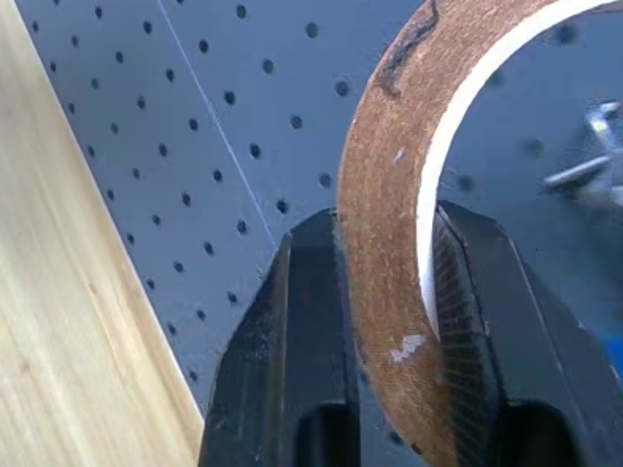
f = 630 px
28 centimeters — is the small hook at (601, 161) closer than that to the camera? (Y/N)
Y
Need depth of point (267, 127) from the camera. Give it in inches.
10.1 inches
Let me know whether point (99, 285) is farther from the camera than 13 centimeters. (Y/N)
Y
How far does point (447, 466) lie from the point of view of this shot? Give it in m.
0.089 meters
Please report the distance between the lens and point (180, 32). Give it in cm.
27.3 centimeters
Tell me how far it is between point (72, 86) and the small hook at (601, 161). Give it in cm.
26.3 centimeters
